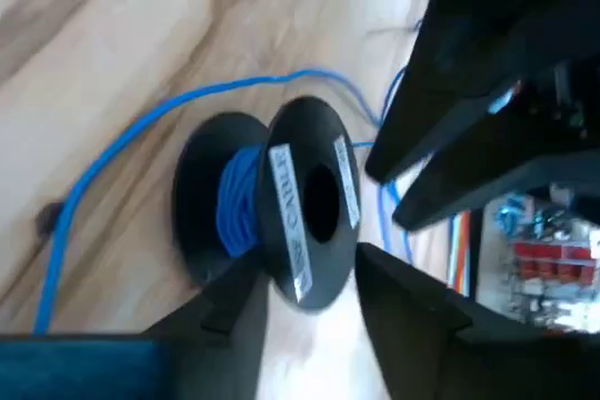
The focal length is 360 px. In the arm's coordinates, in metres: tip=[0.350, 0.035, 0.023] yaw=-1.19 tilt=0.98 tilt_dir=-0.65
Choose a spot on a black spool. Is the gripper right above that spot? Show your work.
Black spool: at (309, 200)
Where the gripper would land: (310, 257)
Error right in the picture: about 0.001 m
Error up in the picture: about 0.018 m
Picture right, in the arm's axes = (cos(yaw), sin(yaw)) = (cos(-1.19), sin(-1.19)) = (0.372, -0.928)
Picture up, in the arm's axes = (-sin(yaw), cos(yaw)) = (0.928, 0.372)
Move = error right * picture right + error up * picture up = 0.001 * (0.372, -0.928) + 0.018 * (0.928, 0.372) = (0.017, 0.006) m
New position = tip + move = (0.350, 0.035) + (0.017, 0.006) = (0.367, 0.041) m
Length of the move = sqrt(0.017^2 + 0.006^2) = 0.018 m
Lined up (within 0.02 m)? 0.018 < 0.02, so yes
